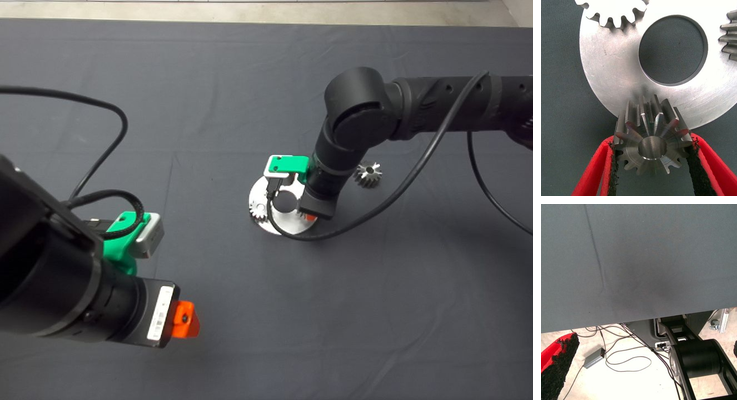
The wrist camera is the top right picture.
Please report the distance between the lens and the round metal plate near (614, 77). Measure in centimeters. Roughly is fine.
12 cm

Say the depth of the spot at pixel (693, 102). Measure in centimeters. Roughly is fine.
13 cm

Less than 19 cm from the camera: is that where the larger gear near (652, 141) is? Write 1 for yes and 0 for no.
1

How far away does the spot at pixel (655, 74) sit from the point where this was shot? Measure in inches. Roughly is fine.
5 in

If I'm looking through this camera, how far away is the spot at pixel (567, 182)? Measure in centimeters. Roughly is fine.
17 cm

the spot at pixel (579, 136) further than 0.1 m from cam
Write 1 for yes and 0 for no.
1

